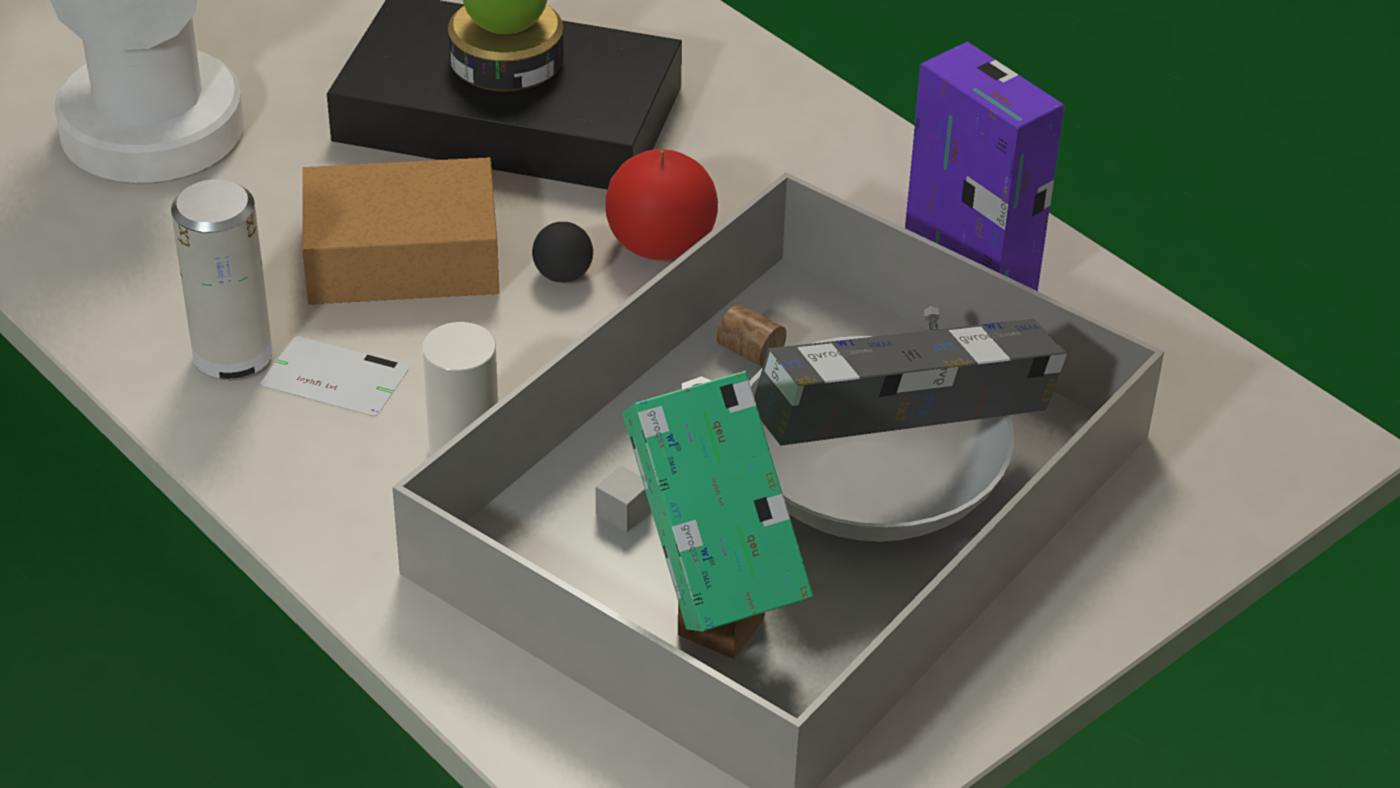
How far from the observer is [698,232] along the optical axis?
1.772m

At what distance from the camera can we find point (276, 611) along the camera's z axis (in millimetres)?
2669

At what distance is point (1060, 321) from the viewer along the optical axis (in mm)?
1668

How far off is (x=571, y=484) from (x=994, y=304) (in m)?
0.310

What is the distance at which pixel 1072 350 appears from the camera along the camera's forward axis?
167.5cm

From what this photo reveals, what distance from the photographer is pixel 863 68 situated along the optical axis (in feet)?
11.238

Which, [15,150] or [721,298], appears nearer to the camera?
[721,298]

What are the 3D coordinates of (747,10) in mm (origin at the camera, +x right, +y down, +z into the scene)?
(66, -531, 3523)

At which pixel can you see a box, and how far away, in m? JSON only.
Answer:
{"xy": [983, 162], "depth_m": 1.698}

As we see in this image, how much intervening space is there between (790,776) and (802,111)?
2.215 ft

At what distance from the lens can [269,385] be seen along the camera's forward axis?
169.8 cm

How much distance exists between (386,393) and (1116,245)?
5.381ft

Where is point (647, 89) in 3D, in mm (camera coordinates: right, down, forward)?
(-39, -225, 1882)

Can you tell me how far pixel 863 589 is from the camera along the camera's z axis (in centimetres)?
156.8

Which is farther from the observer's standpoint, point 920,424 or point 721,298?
point 721,298

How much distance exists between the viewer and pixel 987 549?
151.8 centimetres

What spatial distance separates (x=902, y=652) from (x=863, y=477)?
188mm

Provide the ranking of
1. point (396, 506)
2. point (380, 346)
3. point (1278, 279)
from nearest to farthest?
1. point (396, 506)
2. point (380, 346)
3. point (1278, 279)
